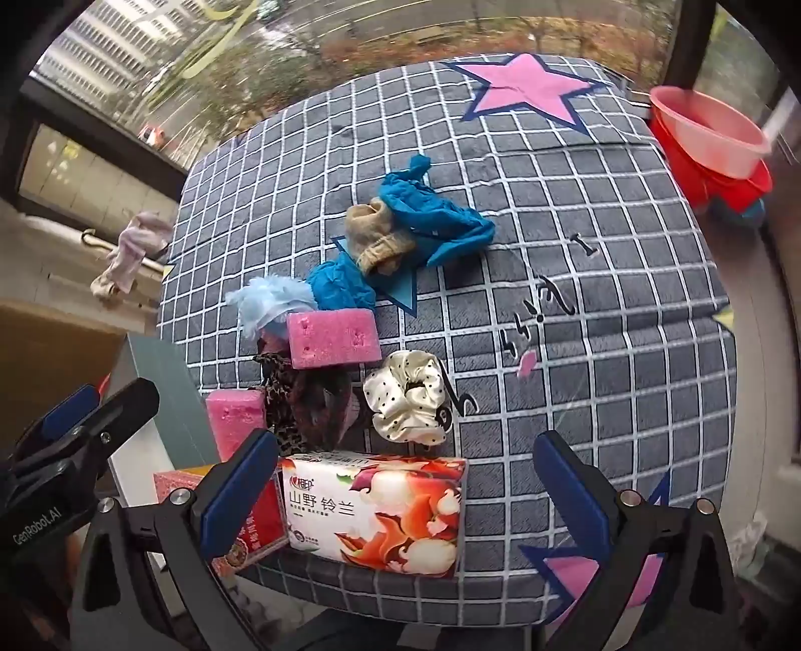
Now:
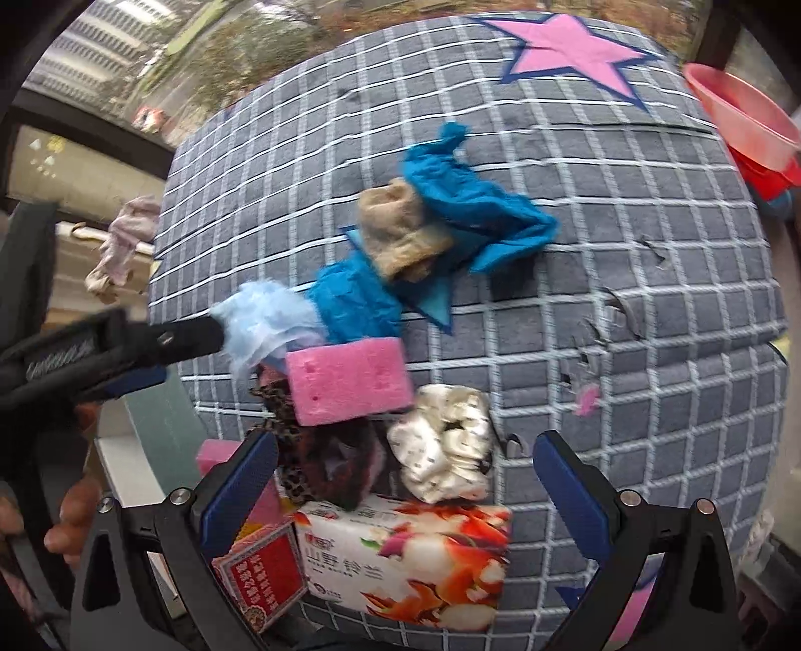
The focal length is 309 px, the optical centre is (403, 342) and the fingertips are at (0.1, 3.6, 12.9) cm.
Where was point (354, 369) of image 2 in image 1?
[337, 328]
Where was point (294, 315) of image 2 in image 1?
[294, 291]
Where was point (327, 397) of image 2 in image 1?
[316, 347]
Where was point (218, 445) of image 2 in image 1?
[225, 393]
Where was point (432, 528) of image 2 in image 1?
[397, 467]
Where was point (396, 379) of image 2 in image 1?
[369, 339]
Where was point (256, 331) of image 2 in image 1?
[264, 303]
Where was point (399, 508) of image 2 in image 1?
[371, 458]
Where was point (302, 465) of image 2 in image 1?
[291, 418]
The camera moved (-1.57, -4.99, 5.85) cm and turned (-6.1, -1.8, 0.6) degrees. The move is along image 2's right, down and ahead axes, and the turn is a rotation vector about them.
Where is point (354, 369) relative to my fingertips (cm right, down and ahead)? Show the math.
Same point in image 1: (337, 328)
Lens distortion: small
Without the rotation = (337, 328) rotated by (6.1, 1.8, -0.6) degrees = (346, 296)
Shift in y = 296 - 369 = -73 px
Pixels from centre = 296 - 342 = -46 px
Depth = (focal length × move down - pixels from centre × move ahead) / shift = (309 × (-4.99) - (-46) × 5.85) / (-73) = (-1541.91 - (-269.1)) / (-73) = -1272.81 / (-73) = 17.4 cm
Right of the camera = (x - centre x) × depth / focal length = (354 - 403) × 17.4 / 309 = -2.8 cm
Down from the camera = (y - centre y) × depth / focal length = (369 - 342) × 17.4 / 309 = 1.5 cm
Offset = (right, down, depth) - fingertips = (-2.8, 1.5, 17.4) - (0.1, 3.6, 12.9) = (-2.9, -2.1, 4.5) cm
Would closing now pinch that exact spot? no
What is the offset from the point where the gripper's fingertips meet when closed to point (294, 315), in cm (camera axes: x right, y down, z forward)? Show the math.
Same point in image 1: (294, 291)
Lens distortion: small
Without the rotation = (294, 291) rotated by (6.1, 1.8, -0.6) degrees = (302, 258)
Shift in y = 258 - 315 = -57 px
Pixels from centre = 258 - 342 = -84 px
Depth = (focal length × move down - pixels from centre × move ahead) / shift = (309 × (-4.99) - (-84) × 5.85) / (-57) = (-1541.91 - (-491.4)) / (-57) = -1050.51 / (-57) = 18.4 cm
Right of the camera ≈ -6.8 cm
Down from the camera ≈ -1.7 cm
Offset = (right, down, depth) - fingertips = (-6.8, -1.7, 18.4) - (0.1, 3.6, 12.9) = (-6.9, -5.3, 5.5) cm
Would closing now pinch that exact spot? no
